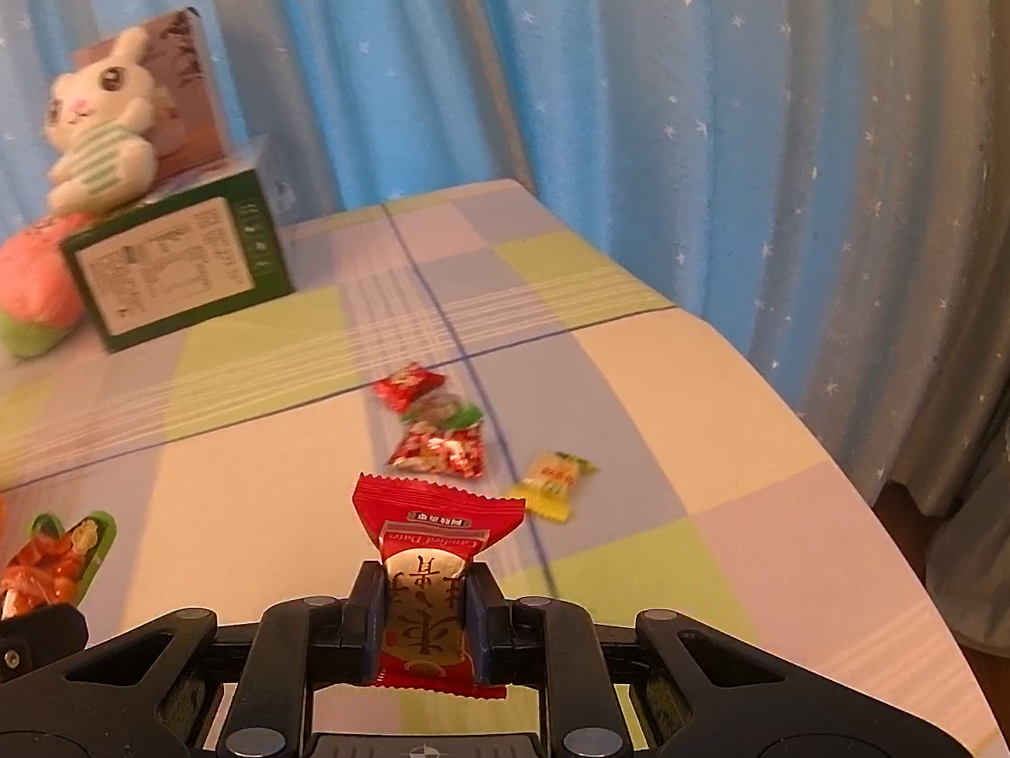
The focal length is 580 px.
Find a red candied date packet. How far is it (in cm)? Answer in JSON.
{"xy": [426, 529], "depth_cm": 14.8}
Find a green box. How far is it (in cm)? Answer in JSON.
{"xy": [178, 258], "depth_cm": 48.0}
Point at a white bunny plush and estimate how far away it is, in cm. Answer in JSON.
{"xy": [98, 115], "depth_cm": 41.8}
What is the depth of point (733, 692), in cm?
6.2
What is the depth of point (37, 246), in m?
0.522
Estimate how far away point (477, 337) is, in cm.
40.9
